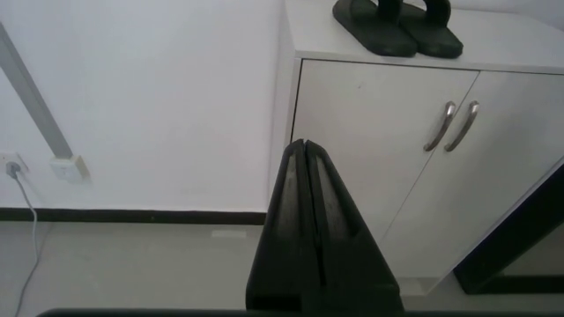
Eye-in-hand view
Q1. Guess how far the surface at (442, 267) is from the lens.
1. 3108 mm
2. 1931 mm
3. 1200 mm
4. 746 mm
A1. 4

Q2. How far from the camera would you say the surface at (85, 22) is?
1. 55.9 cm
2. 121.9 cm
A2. 1

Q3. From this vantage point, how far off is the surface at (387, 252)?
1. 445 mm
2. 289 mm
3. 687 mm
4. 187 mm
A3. 3

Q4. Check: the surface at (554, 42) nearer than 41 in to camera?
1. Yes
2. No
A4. 1

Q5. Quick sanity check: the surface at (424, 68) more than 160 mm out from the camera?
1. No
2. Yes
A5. 2

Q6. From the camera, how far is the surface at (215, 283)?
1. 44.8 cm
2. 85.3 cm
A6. 2

